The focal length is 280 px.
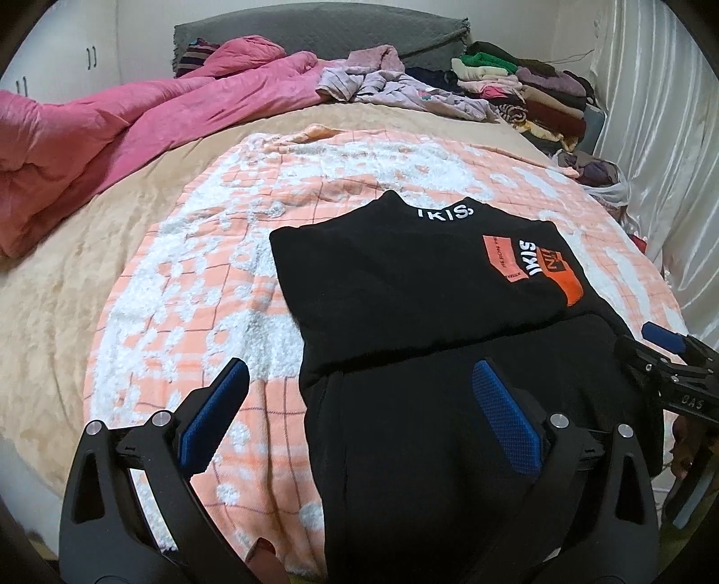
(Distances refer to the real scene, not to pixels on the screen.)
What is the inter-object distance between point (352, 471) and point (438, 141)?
0.689 m

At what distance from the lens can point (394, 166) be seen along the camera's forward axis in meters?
0.441

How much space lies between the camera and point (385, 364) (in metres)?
0.201

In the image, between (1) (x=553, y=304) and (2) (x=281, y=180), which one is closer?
(1) (x=553, y=304)

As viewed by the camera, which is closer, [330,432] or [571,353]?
[330,432]

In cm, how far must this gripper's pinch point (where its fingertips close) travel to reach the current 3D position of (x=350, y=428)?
6.8

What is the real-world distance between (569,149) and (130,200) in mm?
2202

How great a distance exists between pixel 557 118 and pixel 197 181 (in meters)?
1.992

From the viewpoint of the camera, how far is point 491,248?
0.984 ft

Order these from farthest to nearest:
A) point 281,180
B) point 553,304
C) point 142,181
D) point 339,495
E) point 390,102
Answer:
point 390,102, point 142,181, point 281,180, point 553,304, point 339,495

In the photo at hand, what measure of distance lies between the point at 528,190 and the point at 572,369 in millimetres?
412

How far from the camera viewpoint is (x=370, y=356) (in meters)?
0.193

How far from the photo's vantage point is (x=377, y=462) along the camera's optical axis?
153 millimetres

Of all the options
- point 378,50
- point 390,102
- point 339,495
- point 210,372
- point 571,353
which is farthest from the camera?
point 378,50

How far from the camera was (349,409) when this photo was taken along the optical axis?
17.4 centimetres

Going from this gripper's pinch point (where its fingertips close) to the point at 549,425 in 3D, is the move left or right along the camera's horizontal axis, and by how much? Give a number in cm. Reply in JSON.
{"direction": "right", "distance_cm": 5.6}

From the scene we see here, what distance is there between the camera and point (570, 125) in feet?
3.921

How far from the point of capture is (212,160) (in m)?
0.475

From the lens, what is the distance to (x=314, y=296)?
229 mm

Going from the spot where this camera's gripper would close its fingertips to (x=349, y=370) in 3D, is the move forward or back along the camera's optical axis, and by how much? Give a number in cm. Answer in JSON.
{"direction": "forward", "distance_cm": 6.2}

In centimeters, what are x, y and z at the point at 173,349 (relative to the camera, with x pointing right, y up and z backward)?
(-16.4, -5.6, -20.0)

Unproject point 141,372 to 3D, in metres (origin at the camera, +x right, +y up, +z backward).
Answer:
(-0.190, -0.075, -0.178)

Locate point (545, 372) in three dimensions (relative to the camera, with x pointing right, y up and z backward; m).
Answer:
(0.173, -0.079, -0.206)

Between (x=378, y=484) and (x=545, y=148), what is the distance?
1.943 metres

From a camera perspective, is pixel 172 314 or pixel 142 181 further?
pixel 142 181

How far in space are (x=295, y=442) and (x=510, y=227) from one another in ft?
1.164

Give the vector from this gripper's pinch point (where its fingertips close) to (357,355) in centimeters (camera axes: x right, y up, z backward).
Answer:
(-0.1, -1.3, -5.8)
